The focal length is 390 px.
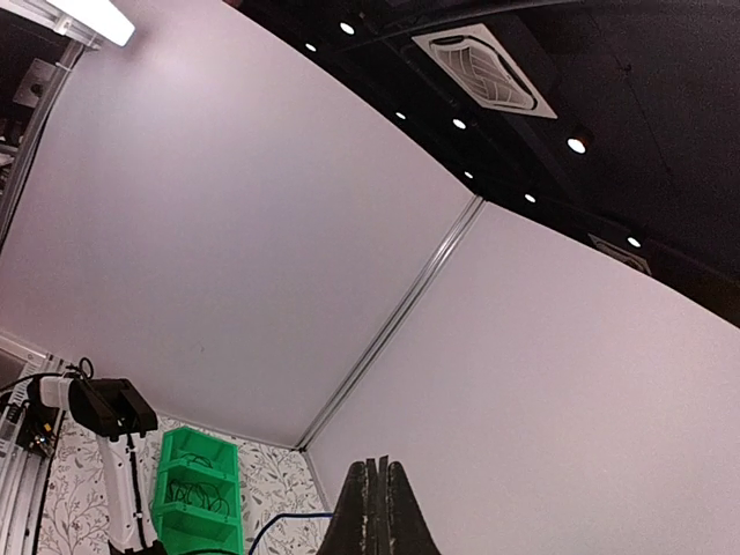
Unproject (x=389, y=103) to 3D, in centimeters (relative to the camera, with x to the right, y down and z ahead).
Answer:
(19.0, -184.3, 397.8)

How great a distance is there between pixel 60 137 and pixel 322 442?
1082 millimetres

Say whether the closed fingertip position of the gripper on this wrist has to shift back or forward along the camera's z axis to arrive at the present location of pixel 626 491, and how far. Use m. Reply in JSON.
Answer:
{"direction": "forward", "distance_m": 0.399}

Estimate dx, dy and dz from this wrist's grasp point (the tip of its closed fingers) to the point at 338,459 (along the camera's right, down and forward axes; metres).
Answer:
(-0.097, 0.479, 0.955)

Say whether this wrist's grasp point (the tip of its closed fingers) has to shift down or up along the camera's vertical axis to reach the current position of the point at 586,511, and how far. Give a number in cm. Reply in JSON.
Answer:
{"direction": "down", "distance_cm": 35.6}

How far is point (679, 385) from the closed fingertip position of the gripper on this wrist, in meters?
0.67

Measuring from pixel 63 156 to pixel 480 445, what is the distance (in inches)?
42.42

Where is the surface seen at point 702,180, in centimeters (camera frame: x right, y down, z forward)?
(226.7, -64.2, 198.6)

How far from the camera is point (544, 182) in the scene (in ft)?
11.81

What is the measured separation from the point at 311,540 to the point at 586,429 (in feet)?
2.25

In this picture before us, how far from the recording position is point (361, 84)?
380.4 centimetres

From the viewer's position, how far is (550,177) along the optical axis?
11.328 feet

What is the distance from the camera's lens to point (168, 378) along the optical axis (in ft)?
3.04

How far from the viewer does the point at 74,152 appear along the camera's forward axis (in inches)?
25.20

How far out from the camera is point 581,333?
696 mm

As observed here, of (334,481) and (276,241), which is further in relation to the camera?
(334,481)

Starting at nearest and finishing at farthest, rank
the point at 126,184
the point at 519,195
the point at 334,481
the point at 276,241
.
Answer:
1. the point at 126,184
2. the point at 276,241
3. the point at 334,481
4. the point at 519,195

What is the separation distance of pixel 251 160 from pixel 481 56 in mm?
2147

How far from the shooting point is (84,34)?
49.7 cm

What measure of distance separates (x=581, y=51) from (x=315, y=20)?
2.38 meters

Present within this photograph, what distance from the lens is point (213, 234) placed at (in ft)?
2.76

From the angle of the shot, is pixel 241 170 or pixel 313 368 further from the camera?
pixel 313 368

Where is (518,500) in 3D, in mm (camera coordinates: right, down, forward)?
(280, 428, 631)

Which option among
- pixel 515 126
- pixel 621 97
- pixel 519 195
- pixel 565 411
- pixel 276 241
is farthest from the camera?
pixel 519 195

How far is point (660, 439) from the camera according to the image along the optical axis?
0.49 metres

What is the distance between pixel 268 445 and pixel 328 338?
14.98 inches

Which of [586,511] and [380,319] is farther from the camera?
[380,319]
